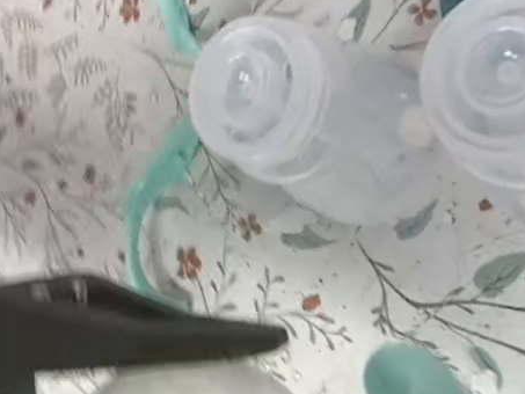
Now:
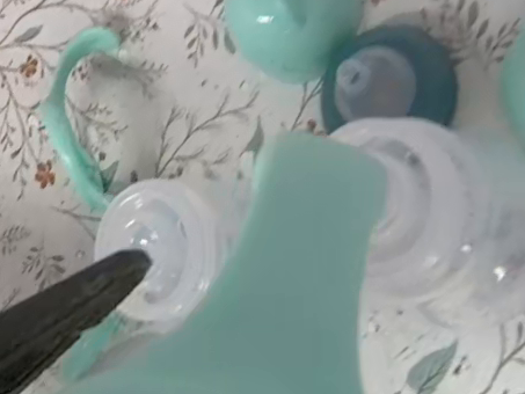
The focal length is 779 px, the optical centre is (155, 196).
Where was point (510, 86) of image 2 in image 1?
out of view
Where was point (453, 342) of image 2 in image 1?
out of view
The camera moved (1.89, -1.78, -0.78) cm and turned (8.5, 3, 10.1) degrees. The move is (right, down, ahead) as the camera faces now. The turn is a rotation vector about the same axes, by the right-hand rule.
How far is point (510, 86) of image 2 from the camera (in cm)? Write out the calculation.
Match in image 1: out of view, so can't triangulate
Estimated depth ≈ 32.4 cm
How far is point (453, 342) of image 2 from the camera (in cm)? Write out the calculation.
Match in image 1: out of view, so can't triangulate
Estimated depth ≈ 36.2 cm
